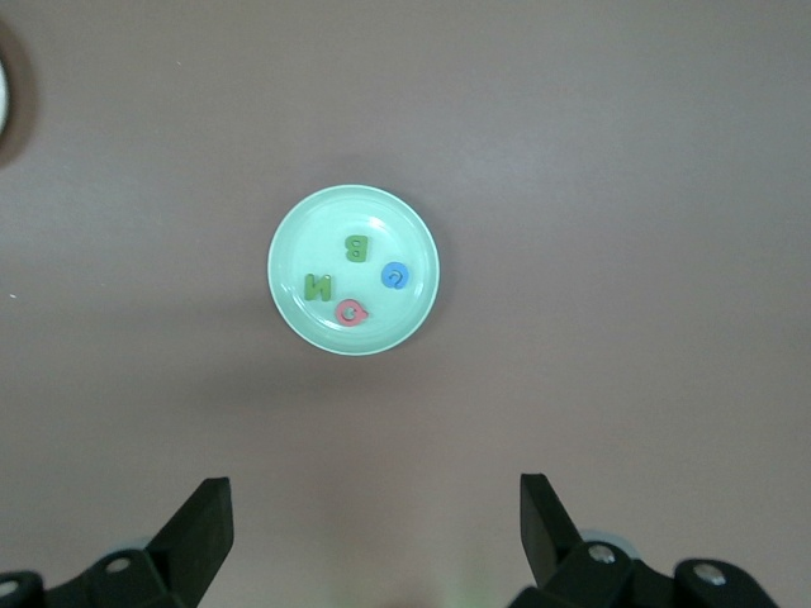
To fit around the green plate at (352, 260), the fingers should spread 19.9 cm.
In this image, the depth of the green plate at (352, 260) is roughly 58.6 cm.
